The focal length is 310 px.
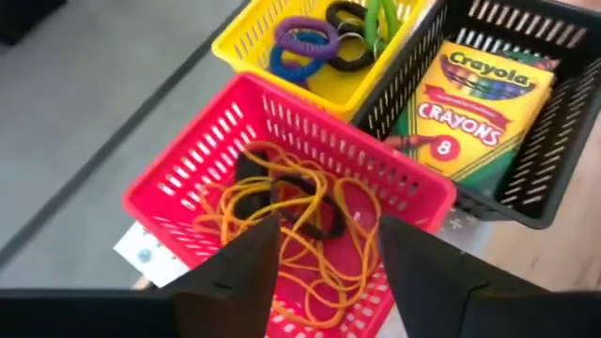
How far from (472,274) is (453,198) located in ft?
0.307

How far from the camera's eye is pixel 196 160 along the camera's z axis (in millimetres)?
194

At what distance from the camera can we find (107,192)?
3.841 feet

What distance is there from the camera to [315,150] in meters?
0.201

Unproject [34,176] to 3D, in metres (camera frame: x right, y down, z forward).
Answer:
(-1.107, 0.019, 1.241)

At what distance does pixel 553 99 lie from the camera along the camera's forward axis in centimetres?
20.3

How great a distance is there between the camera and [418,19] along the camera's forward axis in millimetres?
209

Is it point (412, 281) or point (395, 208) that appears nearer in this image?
point (412, 281)

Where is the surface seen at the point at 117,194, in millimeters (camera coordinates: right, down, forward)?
(-712, 87, 1162)

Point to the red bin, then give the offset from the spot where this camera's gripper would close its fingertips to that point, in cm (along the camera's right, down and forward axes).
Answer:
(203, 154), offset (-7.4, -3.0, 8.6)

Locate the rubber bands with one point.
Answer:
[362, 279]

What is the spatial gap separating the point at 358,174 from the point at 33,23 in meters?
1.989

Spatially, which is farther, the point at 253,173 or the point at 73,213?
the point at 73,213

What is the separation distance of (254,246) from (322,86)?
0.193m

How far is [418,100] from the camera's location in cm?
19.6

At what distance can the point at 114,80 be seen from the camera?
4.520 feet

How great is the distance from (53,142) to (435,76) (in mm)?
1593

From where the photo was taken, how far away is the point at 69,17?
1.578 m

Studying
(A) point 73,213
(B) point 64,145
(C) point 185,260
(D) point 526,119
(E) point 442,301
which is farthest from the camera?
(B) point 64,145
